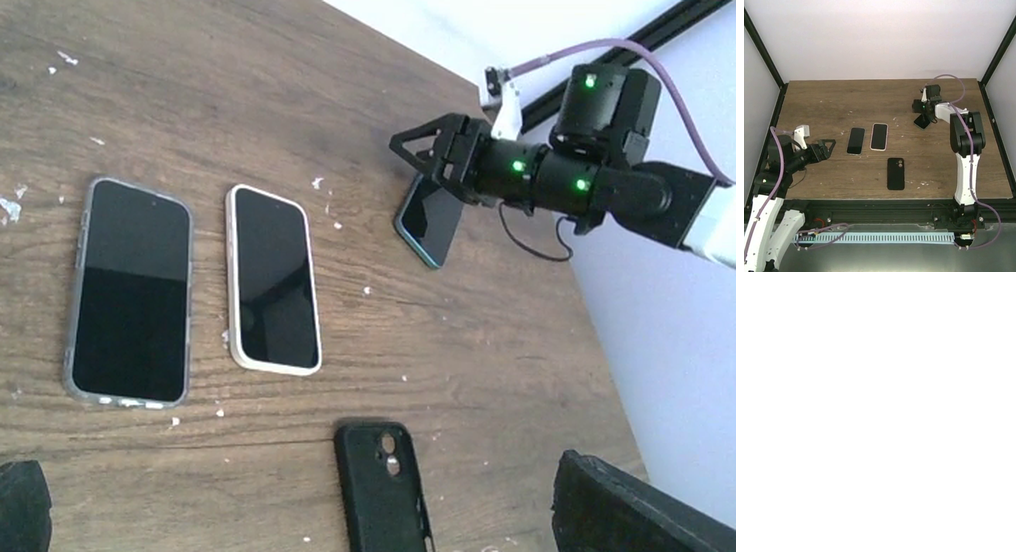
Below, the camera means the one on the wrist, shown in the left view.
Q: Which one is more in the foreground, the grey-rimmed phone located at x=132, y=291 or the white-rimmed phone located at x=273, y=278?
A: The grey-rimmed phone is closer.
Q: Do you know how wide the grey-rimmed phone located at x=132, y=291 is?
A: roughly 74 mm
